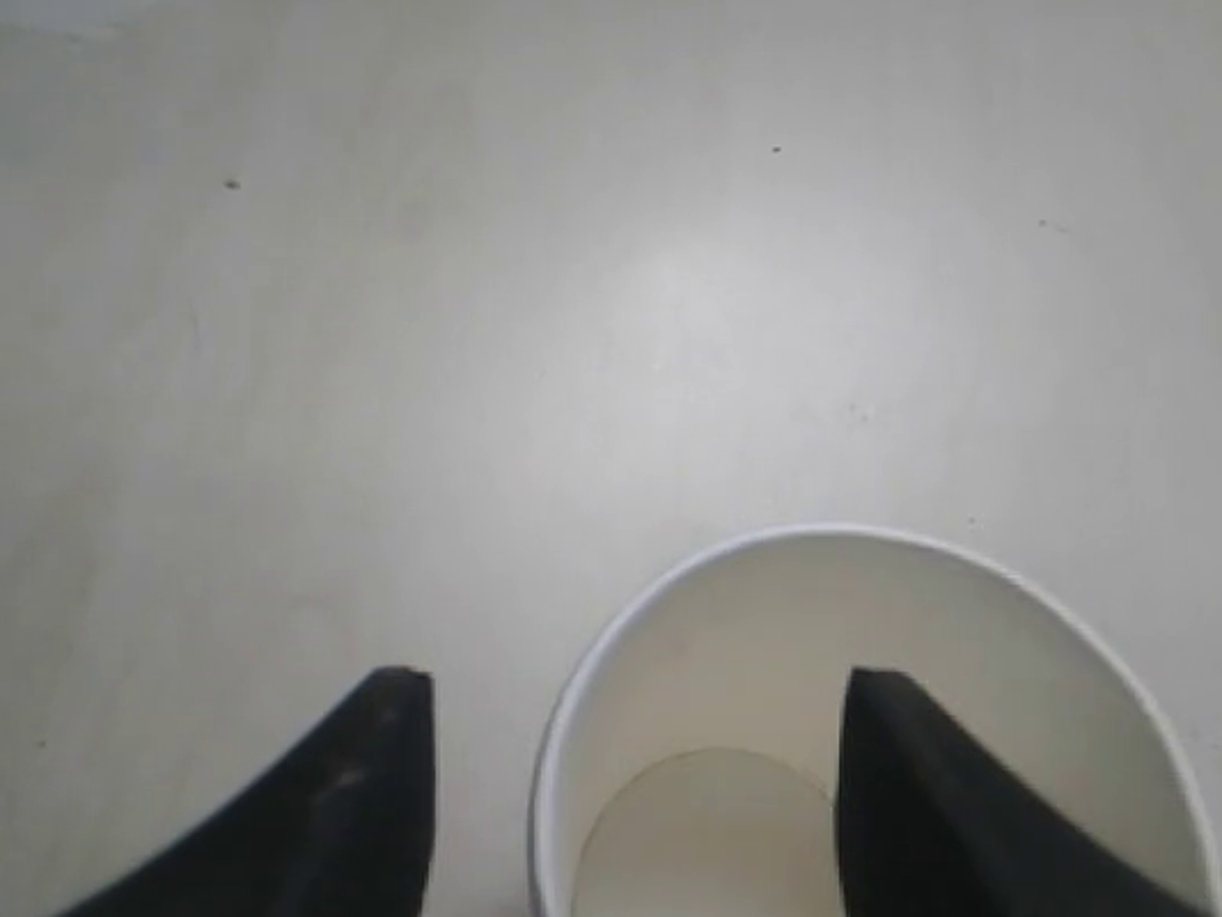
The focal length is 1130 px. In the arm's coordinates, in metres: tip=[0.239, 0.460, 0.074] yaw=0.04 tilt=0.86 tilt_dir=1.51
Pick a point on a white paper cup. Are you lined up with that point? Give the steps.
White paper cup: at (723, 863)
Going straight down, the gripper lands at: (578, 865)
Error right in the image ≈ 0.025 m
Error up in the image ≈ 0.002 m
Image right, in the arm's axes = (cos(yaw), sin(yaw)) = (cos(0.04), sin(0.04)) = (0.999, 0.040)
Image up, in the arm's axes = (-sin(yaw), cos(yaw)) = (-0.040, 0.999)
Move = error right × image right + error up × image up = 0.025 × (0.999, 0.040) + 0.002 × (-0.040, 0.999) = (0.025, 0.003) m
Goal = tip + move = (0.239, 0.460) + (0.025, 0.003) = (0.264, 0.463) m
Length of the move = √(0.025² + 0.003²) = 0.025 m
Lined up (within 0.02 m)? 0.025 ≥ 0.02, so no
